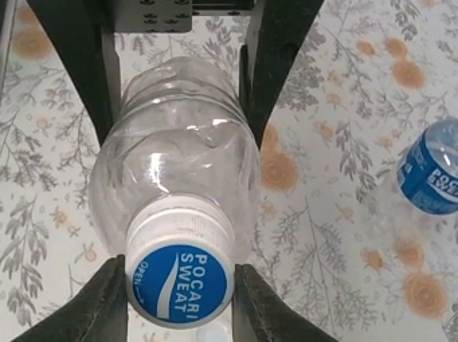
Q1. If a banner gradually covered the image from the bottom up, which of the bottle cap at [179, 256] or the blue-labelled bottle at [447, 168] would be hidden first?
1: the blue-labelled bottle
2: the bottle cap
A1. 2

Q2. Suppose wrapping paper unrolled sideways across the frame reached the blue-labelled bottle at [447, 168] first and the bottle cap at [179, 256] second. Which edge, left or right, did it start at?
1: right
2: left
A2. 1

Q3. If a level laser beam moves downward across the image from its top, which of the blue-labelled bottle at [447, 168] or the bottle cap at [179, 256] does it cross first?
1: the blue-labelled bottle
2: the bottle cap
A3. 1

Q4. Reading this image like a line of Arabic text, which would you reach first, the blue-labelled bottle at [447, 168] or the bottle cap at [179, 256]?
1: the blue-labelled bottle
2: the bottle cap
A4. 1

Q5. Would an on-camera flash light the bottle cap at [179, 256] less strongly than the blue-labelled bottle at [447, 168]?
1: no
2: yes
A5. 1

